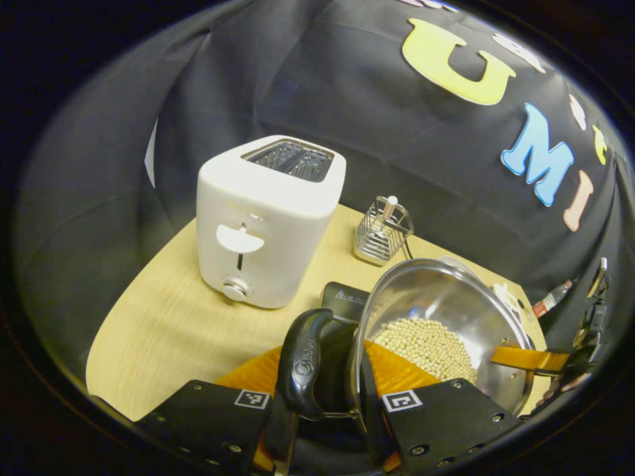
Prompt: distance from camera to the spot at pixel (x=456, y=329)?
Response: around 232mm

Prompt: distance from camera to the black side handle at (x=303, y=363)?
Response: around 84mm

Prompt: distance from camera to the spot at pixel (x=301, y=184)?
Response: around 175mm

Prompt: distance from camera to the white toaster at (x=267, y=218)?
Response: around 160mm

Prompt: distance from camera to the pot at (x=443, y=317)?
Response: around 239mm

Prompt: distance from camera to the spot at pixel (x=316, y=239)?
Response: around 186mm

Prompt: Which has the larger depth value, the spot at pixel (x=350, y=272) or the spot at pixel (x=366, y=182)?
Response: the spot at pixel (x=366, y=182)

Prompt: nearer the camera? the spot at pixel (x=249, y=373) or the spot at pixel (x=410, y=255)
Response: the spot at pixel (x=249, y=373)

